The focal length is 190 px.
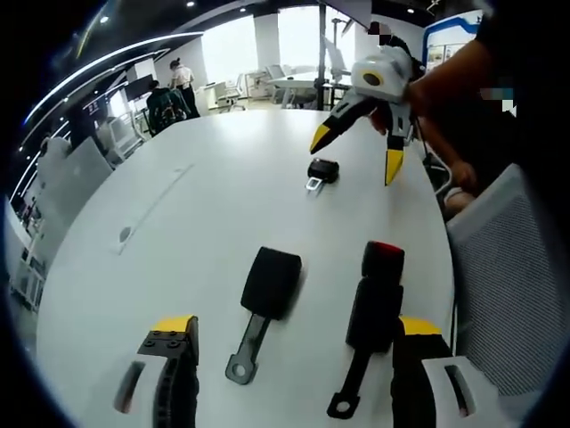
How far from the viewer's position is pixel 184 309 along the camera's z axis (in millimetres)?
187

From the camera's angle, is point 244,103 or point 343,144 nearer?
point 343,144

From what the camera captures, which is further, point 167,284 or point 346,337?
point 167,284

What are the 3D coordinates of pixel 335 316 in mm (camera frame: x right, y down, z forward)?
(44, 95, 182)

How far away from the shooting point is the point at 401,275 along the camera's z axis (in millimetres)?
205

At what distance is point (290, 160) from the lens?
368 mm

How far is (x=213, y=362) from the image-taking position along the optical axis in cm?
15.1

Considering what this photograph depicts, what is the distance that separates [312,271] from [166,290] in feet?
0.64

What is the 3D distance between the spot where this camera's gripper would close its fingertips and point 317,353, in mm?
83

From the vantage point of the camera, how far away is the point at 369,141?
0.42 m

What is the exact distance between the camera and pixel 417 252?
0.729 ft

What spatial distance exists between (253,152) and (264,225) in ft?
0.75

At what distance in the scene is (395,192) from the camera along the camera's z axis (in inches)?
11.77

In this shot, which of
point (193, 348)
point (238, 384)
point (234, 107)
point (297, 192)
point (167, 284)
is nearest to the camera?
point (193, 348)

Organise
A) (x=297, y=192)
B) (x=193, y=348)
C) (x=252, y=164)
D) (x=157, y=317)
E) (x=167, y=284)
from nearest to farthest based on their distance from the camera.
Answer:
(x=193, y=348) < (x=157, y=317) < (x=167, y=284) < (x=297, y=192) < (x=252, y=164)

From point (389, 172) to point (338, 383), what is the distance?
260 millimetres

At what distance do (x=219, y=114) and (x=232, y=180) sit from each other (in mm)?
568

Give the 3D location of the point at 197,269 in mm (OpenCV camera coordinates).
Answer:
(-128, 55, 222)

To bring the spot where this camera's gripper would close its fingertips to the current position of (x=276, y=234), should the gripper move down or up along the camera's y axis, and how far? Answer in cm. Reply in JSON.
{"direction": "up", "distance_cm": 5.1}

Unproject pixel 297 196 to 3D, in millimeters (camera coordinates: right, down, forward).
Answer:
(5, -50, 299)

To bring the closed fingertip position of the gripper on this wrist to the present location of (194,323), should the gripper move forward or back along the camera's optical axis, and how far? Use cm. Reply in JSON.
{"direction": "back", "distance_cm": 3.0}

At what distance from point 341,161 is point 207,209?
273 millimetres

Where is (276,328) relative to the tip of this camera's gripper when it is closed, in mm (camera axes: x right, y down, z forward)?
(-21, 46, 62)

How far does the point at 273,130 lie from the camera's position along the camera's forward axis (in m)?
0.48

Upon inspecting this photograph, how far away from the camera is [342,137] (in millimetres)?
436

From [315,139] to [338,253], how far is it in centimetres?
16.9

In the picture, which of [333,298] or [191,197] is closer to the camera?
[333,298]
